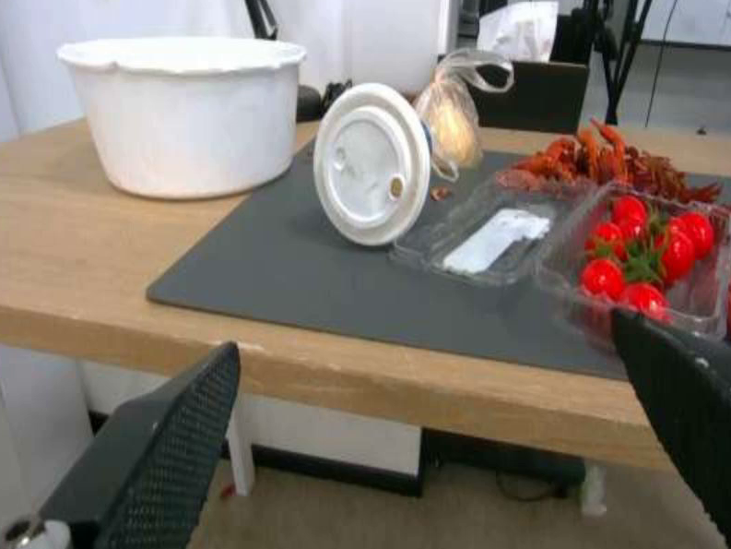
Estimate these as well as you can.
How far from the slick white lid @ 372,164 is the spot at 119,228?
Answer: Taking depth into account, the spot at 119,228 and the slick white lid @ 372,164 are 221 mm apart.
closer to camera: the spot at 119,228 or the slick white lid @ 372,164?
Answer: Between the spot at 119,228 and the slick white lid @ 372,164, the one that comes first in depth is the slick white lid @ 372,164.
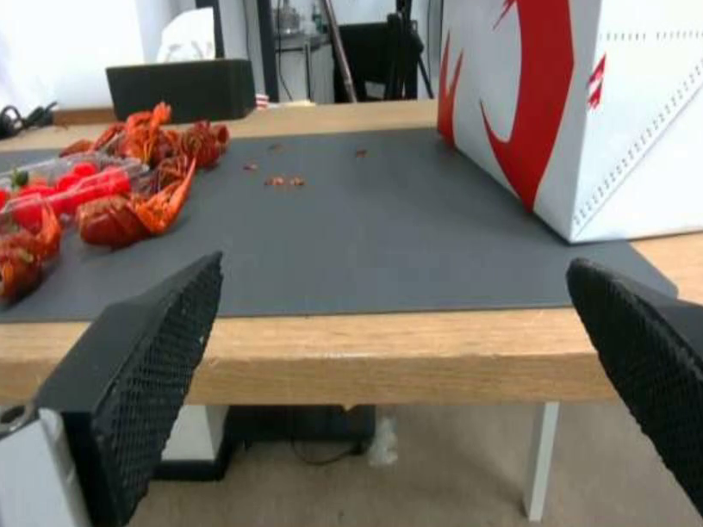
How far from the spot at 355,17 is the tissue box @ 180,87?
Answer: Taking depth into account, the tissue box @ 180,87 and the spot at 355,17 are 2238 mm apart.
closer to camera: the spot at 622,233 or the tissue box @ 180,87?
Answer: Between the spot at 622,233 and the tissue box @ 180,87, the one that comes first in depth is the spot at 622,233.
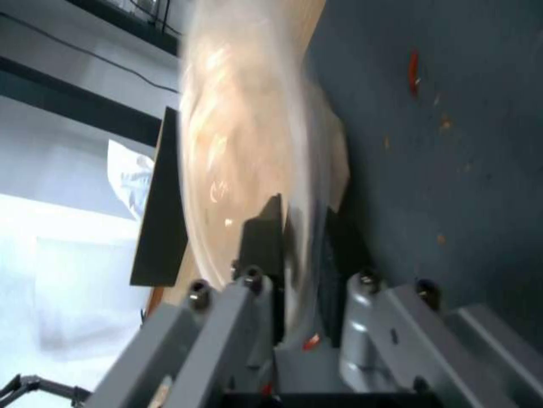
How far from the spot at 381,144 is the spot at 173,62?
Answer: Taking depth into account, the spot at 173,62 and the spot at 381,144 are 1038 mm apart.
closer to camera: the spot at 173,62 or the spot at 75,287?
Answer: Between the spot at 173,62 and the spot at 75,287, the one that comes first in depth is the spot at 75,287.
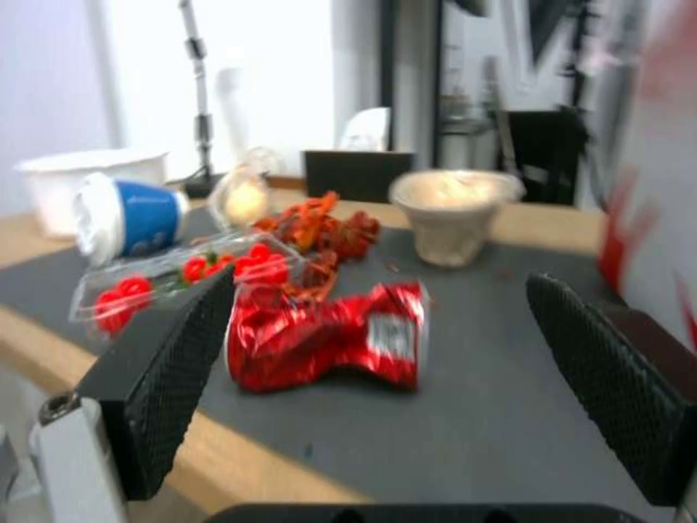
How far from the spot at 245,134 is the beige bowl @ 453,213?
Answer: Taking depth into account, the beige bowl @ 453,213 and the spot at 245,134 are 788 mm apart.
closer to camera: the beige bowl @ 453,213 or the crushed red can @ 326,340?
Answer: Between the beige bowl @ 453,213 and the crushed red can @ 326,340, the one that comes first in depth is the crushed red can.
